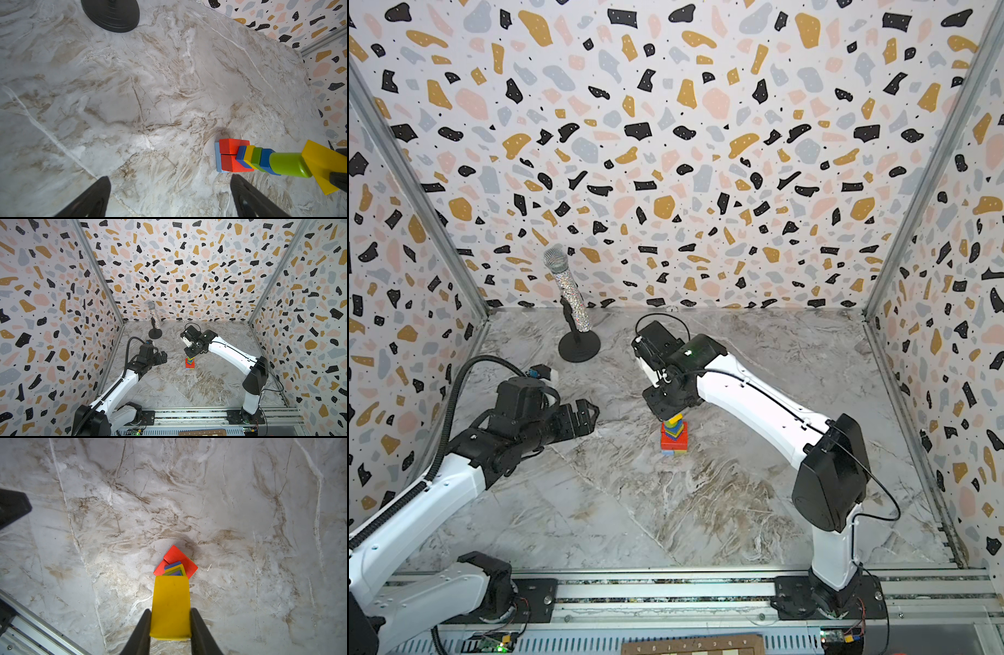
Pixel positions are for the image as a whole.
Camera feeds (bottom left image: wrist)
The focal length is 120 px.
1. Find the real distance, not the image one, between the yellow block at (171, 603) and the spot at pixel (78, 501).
27.8 cm.
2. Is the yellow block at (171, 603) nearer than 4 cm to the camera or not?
No.
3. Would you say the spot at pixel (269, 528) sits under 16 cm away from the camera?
No.
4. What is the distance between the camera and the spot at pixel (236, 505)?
25.6 cm.
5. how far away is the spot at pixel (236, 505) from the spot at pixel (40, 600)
46.3 cm.
